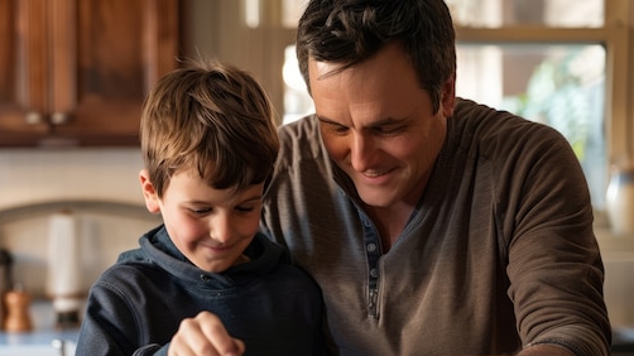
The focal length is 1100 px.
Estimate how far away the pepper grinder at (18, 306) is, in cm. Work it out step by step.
Edges: (17, 285), (19, 332)
Actual span ≈ 14.5 cm
Apparent span = √((19 − 17)² + (332 − 285)²) = 47 px
Depth = focal length × actual span / apparent span = 1100 × 14.5 / 47 = 339.4 cm
